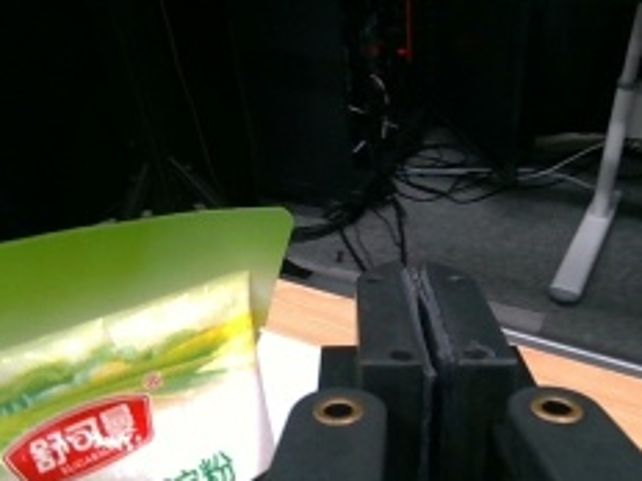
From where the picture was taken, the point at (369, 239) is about 165 centimetres away.
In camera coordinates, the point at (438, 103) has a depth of 193 centimetres.
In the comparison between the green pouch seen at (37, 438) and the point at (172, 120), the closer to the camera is the green pouch seen at (37, 438).
